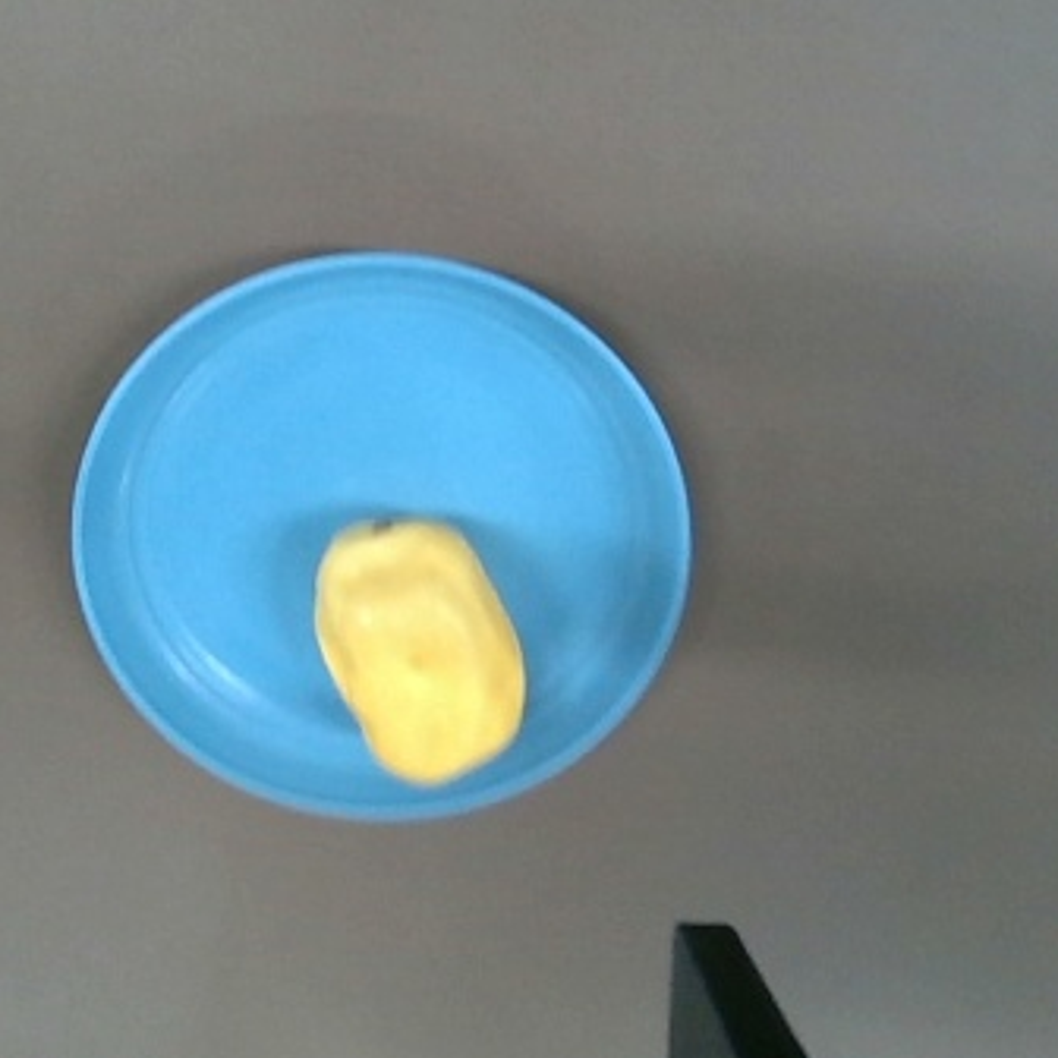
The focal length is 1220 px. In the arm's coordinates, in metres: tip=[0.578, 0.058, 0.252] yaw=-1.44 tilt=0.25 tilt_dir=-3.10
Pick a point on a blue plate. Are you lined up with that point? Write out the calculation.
Blue plate: pixel (351, 388)
Going straight down, the gripper lands at: (379, 420)
Error right in the picture: about -0.009 m
Error up in the picture: about 0.011 m
Picture right, in the arm's axes = (cos(yaw), sin(yaw)) = (cos(-1.44), sin(-1.44)) = (0.130, -0.991)
Picture up, in the arm's axes = (-sin(yaw), cos(yaw)) = (0.991, 0.130)
Move = error right * picture right + error up * picture up = -0.009 * (0.130, -0.991) + 0.011 * (0.991, 0.130) = (0.010, 0.010) m
New position = tip + move = (0.578, 0.058) + (0.010, 0.010) = (0.588, 0.068) m
Distance to move = sqrt(0.010^2 + 0.010^2) = 0.014 m
Lined up (within 0.02 m)? 0.014 < 0.02, so yes
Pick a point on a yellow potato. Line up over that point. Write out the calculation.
Yellow potato: pixel (420, 650)
Going straight down, the gripper lands at: (379, 420)
Error right in the picture: about 0.013 m
Error up in the picture: about -0.059 m
Picture right, in the arm's axes = (cos(yaw), sin(yaw)) = (cos(-1.44), sin(-1.44)) = (0.130, -0.991)
Picture up, in the arm's axes = (-sin(yaw), cos(yaw)) = (0.991, 0.130)
Move = error right * picture right + error up * picture up = 0.013 * (0.130, -0.991) + (-0.059) * (0.991, 0.130) = (-0.057, -0.021) m
New position = tip + move = (0.578, 0.058) + (-0.057, -0.021) = (0.521, 0.037) m
Distance to move = sqrt((-0.057)^2 + (-0.021)^2) = 0.061 m
Already lined up (within 0.02 m)? 0.061 >= 0.02, so no
